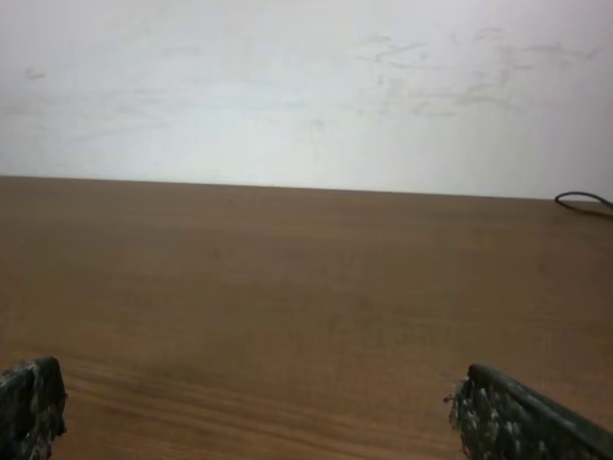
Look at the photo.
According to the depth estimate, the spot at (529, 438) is 7.5 centimetres from the camera.
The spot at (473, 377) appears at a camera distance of 9.5 centimetres.
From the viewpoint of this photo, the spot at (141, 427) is 27.4 centimetres away.
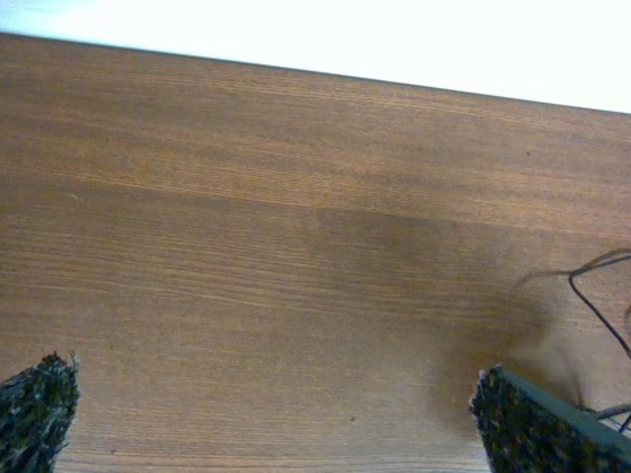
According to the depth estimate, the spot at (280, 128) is 44.8 centimetres from the camera.
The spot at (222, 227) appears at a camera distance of 42.0 centimetres.
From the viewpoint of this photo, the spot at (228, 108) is 44.3 centimetres away.
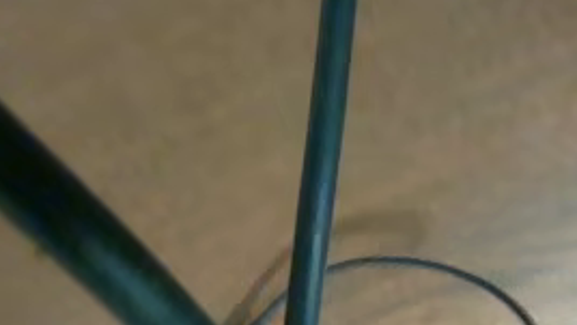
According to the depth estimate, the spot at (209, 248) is 35.6 centimetres from the camera.
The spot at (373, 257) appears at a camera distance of 34.5 centimetres.
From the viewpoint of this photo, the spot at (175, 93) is 35.7 centimetres away.
